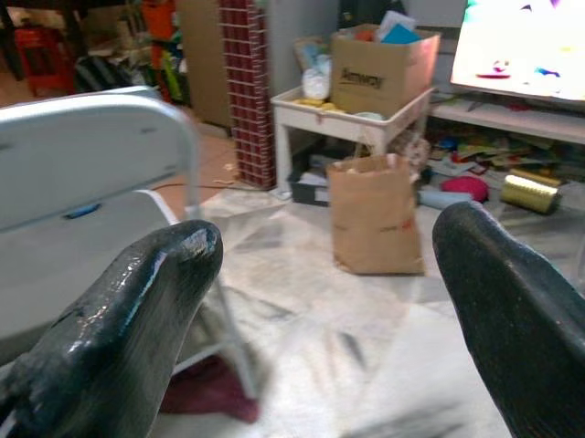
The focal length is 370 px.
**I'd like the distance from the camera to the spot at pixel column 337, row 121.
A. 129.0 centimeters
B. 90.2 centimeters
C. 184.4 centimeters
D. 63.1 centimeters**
A

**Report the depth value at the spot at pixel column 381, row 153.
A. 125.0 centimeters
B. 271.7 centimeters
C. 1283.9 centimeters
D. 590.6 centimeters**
A

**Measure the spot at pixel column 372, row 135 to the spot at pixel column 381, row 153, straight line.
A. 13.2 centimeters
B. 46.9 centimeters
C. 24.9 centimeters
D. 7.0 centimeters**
D

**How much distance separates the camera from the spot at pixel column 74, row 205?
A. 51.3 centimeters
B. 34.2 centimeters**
A

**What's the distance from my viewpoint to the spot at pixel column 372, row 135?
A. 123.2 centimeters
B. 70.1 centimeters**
A

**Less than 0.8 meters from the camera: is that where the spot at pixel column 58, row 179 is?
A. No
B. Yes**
B

